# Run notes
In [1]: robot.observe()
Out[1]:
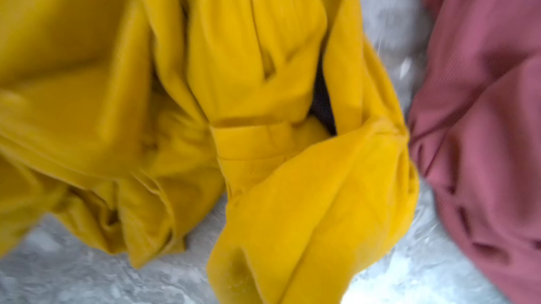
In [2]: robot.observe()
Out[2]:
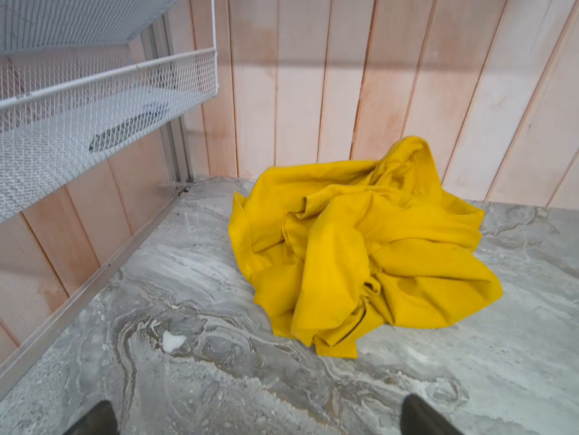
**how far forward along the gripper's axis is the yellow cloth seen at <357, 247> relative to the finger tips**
approx. 5.1 in

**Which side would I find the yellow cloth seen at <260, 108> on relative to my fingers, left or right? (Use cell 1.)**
left

